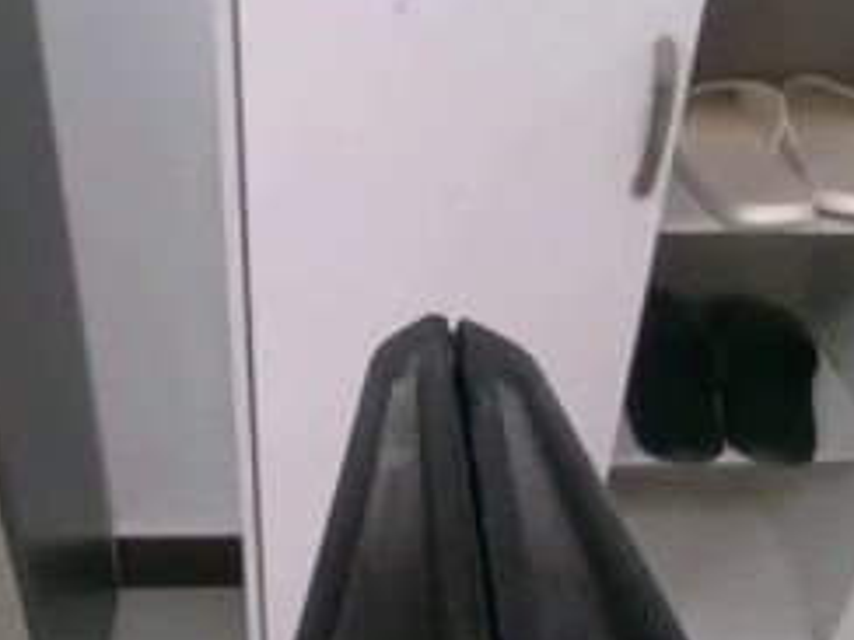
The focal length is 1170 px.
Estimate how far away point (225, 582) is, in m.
1.170
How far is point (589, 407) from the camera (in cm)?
73.2
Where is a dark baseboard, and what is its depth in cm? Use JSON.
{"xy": [159, 561], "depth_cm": 116.5}
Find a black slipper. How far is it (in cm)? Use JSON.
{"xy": [764, 344], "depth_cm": 90.9}
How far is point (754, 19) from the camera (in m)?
0.848
